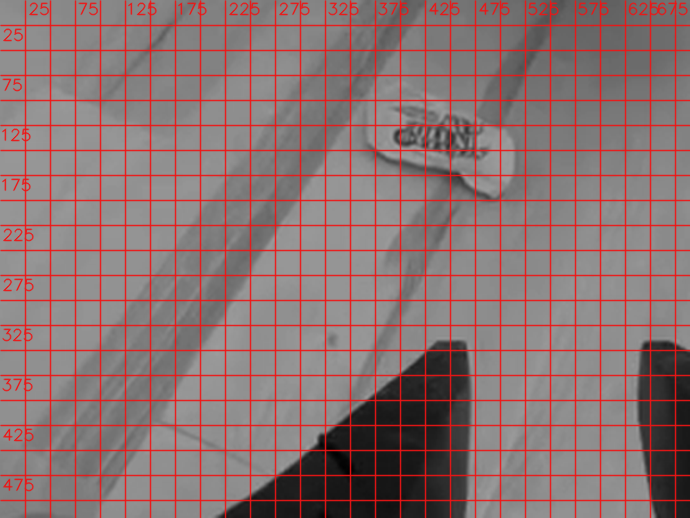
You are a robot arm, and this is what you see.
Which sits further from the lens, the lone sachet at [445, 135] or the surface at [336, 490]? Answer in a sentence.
It's the lone sachet at [445, 135].

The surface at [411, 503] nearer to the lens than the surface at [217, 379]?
Yes.

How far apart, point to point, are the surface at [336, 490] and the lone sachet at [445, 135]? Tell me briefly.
approx 226 mm

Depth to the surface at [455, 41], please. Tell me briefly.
About 303 mm.

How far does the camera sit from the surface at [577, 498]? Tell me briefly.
Roughly 230 mm.

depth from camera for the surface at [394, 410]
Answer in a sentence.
That's 83 mm.

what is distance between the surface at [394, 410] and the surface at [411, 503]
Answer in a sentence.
It's about 19 mm.

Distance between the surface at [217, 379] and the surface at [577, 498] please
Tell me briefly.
Estimated: 108 mm.

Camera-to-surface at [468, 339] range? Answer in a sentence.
The surface at [468, 339] sits about 250 mm away.

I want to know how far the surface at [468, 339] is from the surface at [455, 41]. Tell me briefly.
About 118 mm, straight-line.

